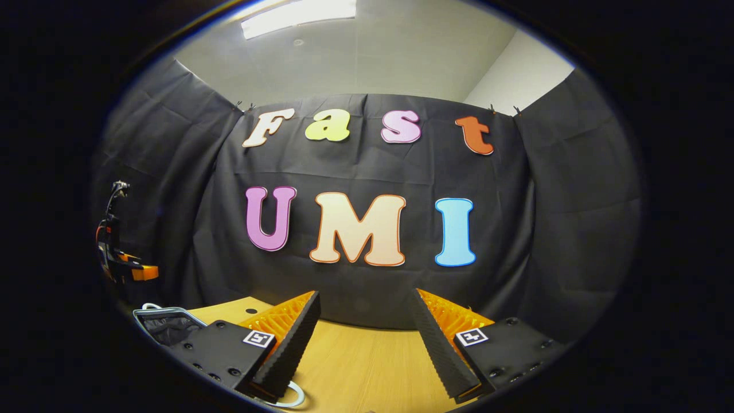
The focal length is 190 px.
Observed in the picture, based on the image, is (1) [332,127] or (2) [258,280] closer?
(2) [258,280]

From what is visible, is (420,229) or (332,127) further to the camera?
(332,127)

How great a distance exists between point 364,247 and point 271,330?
62.8 cm

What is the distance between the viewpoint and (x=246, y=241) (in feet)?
2.37

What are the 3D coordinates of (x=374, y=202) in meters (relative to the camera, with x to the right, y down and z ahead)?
(0.027, -0.042, 0.738)

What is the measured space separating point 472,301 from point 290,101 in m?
1.63

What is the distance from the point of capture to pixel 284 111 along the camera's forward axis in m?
0.89

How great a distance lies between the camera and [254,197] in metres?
0.75

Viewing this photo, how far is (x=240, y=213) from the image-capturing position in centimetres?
75.1

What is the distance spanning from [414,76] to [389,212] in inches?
80.00

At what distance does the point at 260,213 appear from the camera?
2.407ft

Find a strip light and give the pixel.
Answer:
(298, 11)

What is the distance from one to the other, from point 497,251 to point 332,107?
1175 mm

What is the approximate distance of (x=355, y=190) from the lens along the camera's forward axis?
0.75m

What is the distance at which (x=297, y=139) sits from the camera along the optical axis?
2.702ft

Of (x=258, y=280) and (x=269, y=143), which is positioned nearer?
(x=258, y=280)

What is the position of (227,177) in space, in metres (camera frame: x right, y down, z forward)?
(-0.778, -0.214, 0.791)

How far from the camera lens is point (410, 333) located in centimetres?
61.2

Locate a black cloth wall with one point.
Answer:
(562, 218)
